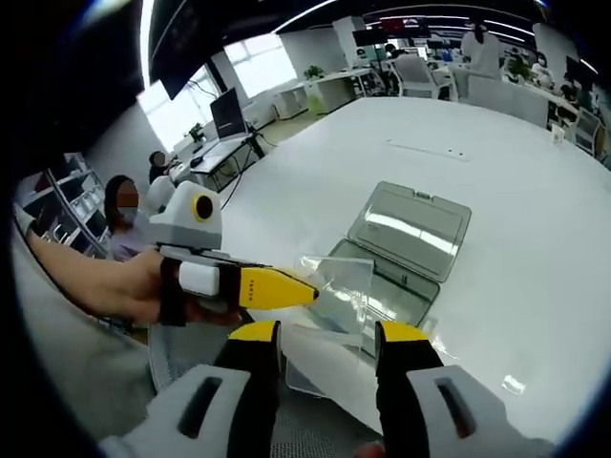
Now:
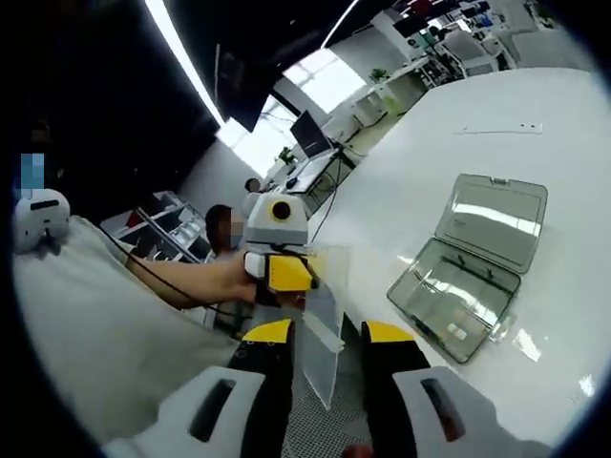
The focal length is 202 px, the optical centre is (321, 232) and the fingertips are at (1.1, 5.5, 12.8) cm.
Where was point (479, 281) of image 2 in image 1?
[393, 286]
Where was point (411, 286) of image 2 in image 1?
[319, 285]
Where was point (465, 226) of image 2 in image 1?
[379, 232]
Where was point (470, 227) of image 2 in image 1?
[385, 234]
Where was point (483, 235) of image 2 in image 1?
[399, 242]
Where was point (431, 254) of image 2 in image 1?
[341, 254]
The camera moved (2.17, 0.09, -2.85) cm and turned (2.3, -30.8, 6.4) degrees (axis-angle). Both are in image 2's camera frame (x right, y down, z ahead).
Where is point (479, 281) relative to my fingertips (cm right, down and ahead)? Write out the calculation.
Match in image 1: (393, 286)
Lens distortion: too large to triangulate
Depth by eye ≈ 21.2 cm
Right of the camera ≈ 22.1 cm
Down from the camera ≈ 7.0 cm
Offset = (right, down, depth) − fingertips = (22.1, 7.0, 21.2) − (1.1, 5.5, 12.8) = (21.0, 1.5, 8.4) cm
Would the fingertips close on that exact spot? no
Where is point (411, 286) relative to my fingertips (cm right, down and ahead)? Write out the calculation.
Match in image 1: (319, 285)
Lens distortion: too large to triangulate
Depth by eye ≈ 29.1 cm
Right of the camera ≈ 14.4 cm
Down from the camera ≈ 8.7 cm
Offset = (right, down, depth) − fingertips = (14.4, 8.7, 29.1) − (1.1, 5.5, 12.8) = (13.3, 3.2, 16.3) cm
Would the fingertips close on that exact spot? no
